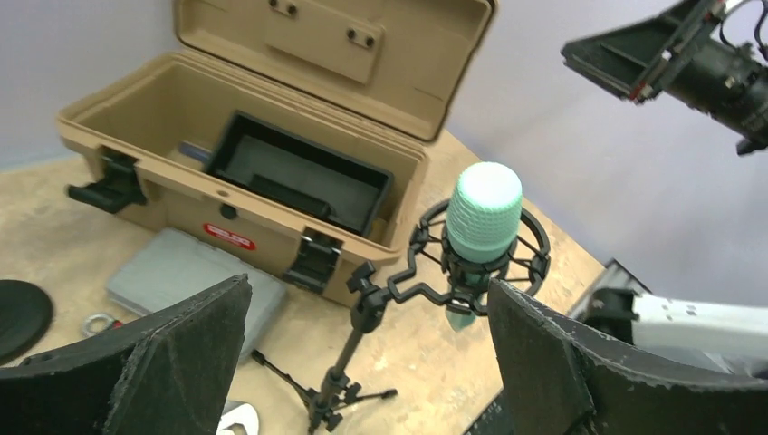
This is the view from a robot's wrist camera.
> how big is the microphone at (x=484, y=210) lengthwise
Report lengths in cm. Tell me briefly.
The longest measurement of the microphone at (x=484, y=210) is around 8.9cm.
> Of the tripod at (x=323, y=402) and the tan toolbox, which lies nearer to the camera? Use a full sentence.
For the tripod at (x=323, y=402) versus the tan toolbox, closer to the camera is the tripod.
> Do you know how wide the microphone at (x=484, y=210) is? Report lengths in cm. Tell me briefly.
The real width of the microphone at (x=484, y=210) is roughly 4.3cm.
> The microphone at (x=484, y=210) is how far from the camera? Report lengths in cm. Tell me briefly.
From the lens, the microphone at (x=484, y=210) is about 21.7cm away.
